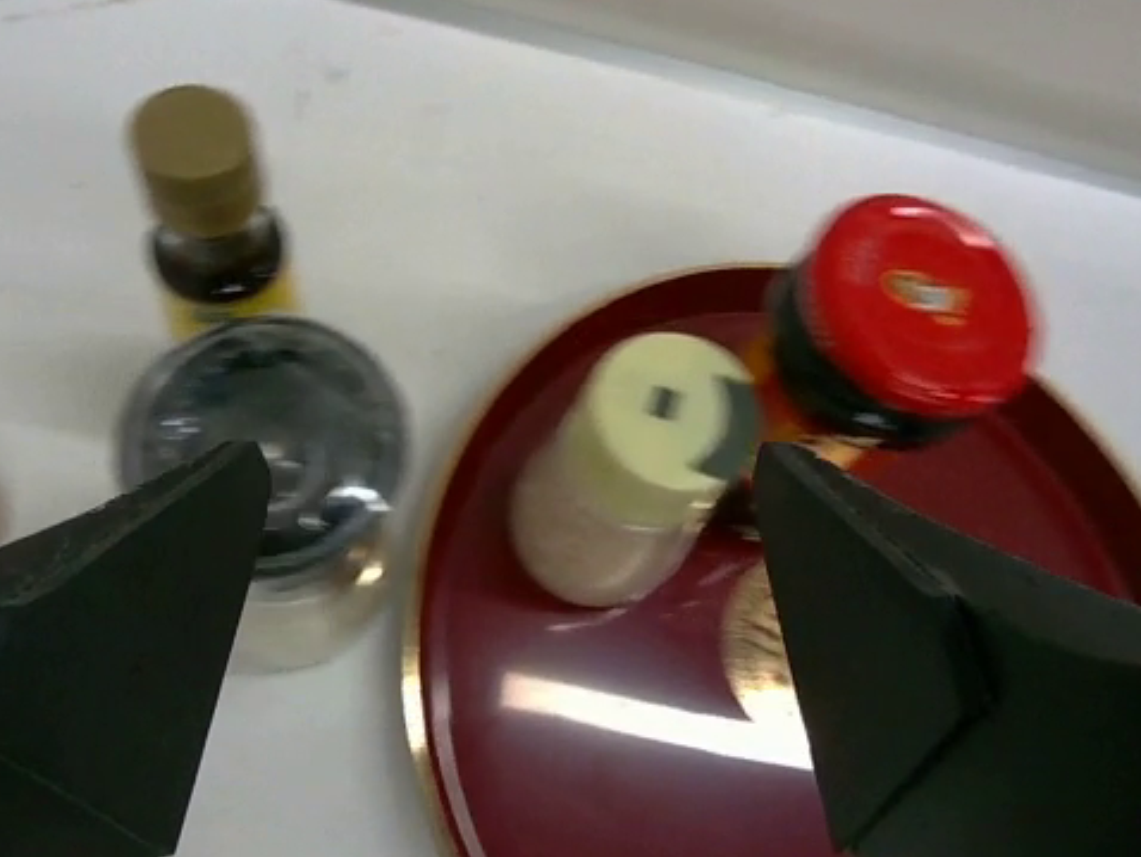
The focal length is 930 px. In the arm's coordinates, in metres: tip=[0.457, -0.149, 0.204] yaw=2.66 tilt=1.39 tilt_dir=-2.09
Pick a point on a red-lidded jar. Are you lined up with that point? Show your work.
Red-lidded jar: pixel (901, 328)
Where the gripper would land, going straight down: (409, 661)
Gap right in the image: about 0.112 m
Gap up in the image: about 0.065 m
Image right, in the arm's axes = (cos(yaw), sin(yaw)) = (cos(2.66), sin(2.66)) = (-0.886, 0.463)
Image up, in the arm's axes = (-sin(yaw), cos(yaw)) = (-0.463, -0.886)
Move = gap right * image right + gap up * image up = 0.112 * (-0.886, 0.463) + 0.065 * (-0.463, -0.886) = (-0.129, -0.006) m
Target = tip + move = (0.457, -0.149) + (-0.129, -0.006) = (0.328, -0.155) m
Distance to move = sqrt((-0.129)^2 + (-0.006)^2) = 0.129 m
Lined up (within 0.02 m)? 0.129 >= 0.02, so no
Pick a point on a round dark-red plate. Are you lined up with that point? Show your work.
Round dark-red plate: pixel (597, 774)
Where the gripper would land, going straight down: (409, 661)
Gap right in the image: about 0.065 m
Gap up in the image: about -0.030 m
Image right, in the arm's axes = (cos(yaw), sin(yaw)) = (cos(2.66), sin(2.66)) = (-0.886, 0.463)
Image up, in the arm's axes = (-sin(yaw), cos(yaw)) = (-0.463, -0.886)
Move = gap right * image right + gap up * image up = 0.065 * (-0.886, 0.463) + (-0.030) * (-0.463, -0.886) = (-0.044, 0.057) m
Target = tip + move = (0.457, -0.149) + (-0.044, 0.057) = (0.413, -0.092) m
Distance to move = sqrt((-0.044)^2 + 0.057^2) = 0.072 m
Lined up (within 0.02 m)? 0.072 >= 0.02, so no
